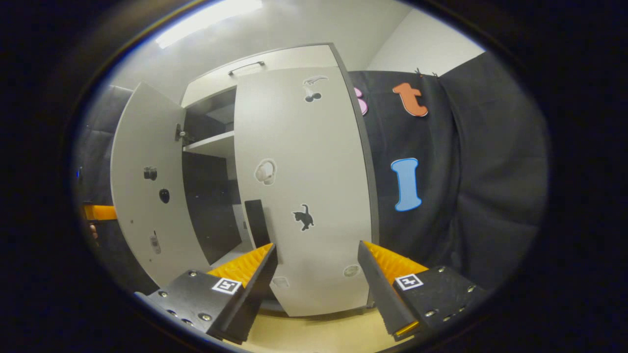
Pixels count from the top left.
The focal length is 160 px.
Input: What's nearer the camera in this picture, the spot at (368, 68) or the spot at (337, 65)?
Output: the spot at (337, 65)
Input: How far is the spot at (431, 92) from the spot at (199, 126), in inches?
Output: Around 49.6 in, point to point.
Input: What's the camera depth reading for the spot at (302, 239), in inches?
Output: 12.4 in from the camera.
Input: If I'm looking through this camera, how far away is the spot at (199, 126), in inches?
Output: The depth is 16.5 in.
